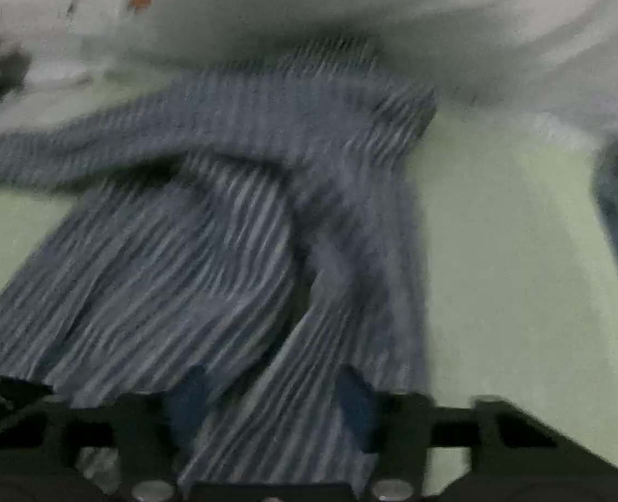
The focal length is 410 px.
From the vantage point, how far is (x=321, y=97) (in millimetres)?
373

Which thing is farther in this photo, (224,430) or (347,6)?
(347,6)

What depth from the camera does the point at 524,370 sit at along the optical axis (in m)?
0.22

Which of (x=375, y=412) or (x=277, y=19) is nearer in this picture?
(x=375, y=412)

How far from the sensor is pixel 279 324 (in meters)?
0.22

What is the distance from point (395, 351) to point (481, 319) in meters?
0.07

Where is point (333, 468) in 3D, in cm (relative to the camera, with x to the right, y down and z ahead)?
(1.3, 10.1, 17.3)

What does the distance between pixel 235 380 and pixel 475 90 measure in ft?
1.46

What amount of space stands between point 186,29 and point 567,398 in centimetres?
55.5

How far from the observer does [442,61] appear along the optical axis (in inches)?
17.20

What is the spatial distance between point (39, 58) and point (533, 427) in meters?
0.76

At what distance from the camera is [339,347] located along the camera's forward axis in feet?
0.72

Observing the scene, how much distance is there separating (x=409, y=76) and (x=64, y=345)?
1.509 ft

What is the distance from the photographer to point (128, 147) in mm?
309

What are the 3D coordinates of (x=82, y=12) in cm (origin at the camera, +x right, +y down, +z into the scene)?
(-31.5, -35.1, 45.0)

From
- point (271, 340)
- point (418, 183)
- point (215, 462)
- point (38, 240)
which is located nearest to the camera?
point (215, 462)

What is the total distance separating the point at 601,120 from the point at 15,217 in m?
0.68

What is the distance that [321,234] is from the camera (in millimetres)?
266

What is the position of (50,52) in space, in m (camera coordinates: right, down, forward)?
(-0.409, -0.331, 0.510)

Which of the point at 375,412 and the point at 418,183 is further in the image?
the point at 418,183

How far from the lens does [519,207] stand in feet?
1.12

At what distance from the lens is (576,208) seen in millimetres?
351

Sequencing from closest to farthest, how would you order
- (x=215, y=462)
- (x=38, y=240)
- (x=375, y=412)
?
(x=375, y=412) < (x=215, y=462) < (x=38, y=240)
